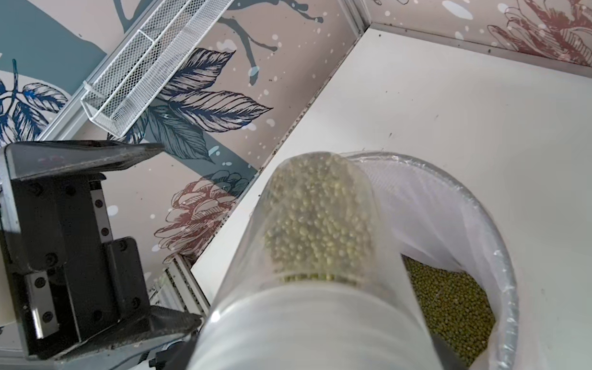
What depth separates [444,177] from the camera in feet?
0.871

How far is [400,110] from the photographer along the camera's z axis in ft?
2.099

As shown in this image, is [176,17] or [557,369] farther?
[176,17]

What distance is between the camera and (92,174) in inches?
9.44

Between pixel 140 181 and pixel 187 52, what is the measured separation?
11.78 inches

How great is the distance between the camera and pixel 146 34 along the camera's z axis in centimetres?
53.7

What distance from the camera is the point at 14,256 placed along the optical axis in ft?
0.654

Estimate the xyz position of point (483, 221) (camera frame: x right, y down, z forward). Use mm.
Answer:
(141, 25, 236)

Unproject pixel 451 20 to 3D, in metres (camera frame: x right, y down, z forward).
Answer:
(0.321, -0.316, 0.633)

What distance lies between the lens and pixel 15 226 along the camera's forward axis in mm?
196

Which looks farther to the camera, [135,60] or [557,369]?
[135,60]

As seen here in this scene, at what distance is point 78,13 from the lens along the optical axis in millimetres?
516

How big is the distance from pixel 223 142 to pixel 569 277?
2.200 ft

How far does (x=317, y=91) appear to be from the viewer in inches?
34.31

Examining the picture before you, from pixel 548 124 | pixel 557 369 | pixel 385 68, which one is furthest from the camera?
pixel 385 68

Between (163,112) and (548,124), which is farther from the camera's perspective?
(163,112)

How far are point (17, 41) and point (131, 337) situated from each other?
51.7 cm

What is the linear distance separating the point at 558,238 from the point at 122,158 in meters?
0.516

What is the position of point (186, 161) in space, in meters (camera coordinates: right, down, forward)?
(-0.244, -0.051, 0.737)

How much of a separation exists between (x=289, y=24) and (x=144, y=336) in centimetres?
69.3

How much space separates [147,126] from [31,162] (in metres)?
0.498

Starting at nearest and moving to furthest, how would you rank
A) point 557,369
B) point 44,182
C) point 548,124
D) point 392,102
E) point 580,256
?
1. point 44,182
2. point 557,369
3. point 580,256
4. point 548,124
5. point 392,102

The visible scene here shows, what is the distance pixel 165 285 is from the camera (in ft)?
2.636
